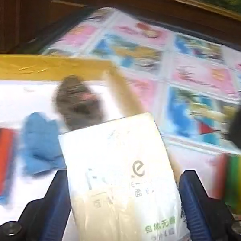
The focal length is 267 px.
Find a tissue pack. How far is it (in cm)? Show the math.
Position in the image: (123, 194)
Opposite edges: (71, 208), (176, 181)
Size in the image = √((176 - 71)² + (208 - 181)²) = 108 px
Physical size ≈ 4.6 cm
Depth = focal length × physical size / size in the image = 267 × 4.6 / 108 = 11.4 cm
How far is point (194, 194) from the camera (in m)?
0.10
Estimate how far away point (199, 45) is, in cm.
65.2
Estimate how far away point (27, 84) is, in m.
0.34
